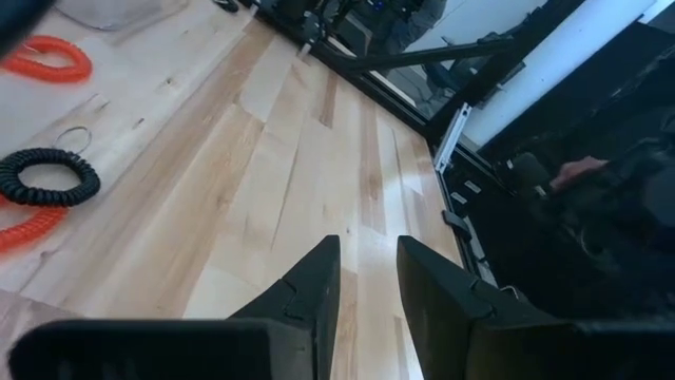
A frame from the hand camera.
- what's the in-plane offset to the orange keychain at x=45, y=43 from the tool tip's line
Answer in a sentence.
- Move the gripper 23.8 cm left and 7.5 cm up.
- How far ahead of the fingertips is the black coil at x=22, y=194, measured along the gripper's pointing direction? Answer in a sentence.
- That'd be 6.8 cm.
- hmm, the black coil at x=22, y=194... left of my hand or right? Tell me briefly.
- Left, judging by the image.
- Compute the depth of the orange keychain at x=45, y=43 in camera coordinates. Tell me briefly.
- Around 26.1 cm.
